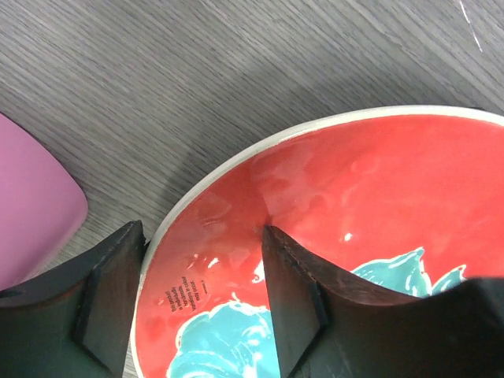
Which way to the pink plate @ (398, 187) from the tool tip, left or right? Use a full sentence. With respect to the fingers, the pink plate @ (398, 187) is located on the right.
How far to go forward till I'm level with the pink plate @ (398, 187)? Use a full sentence. For the fingertips to be even with the pink plate @ (398, 187), the arm must advance 7 millimetres.
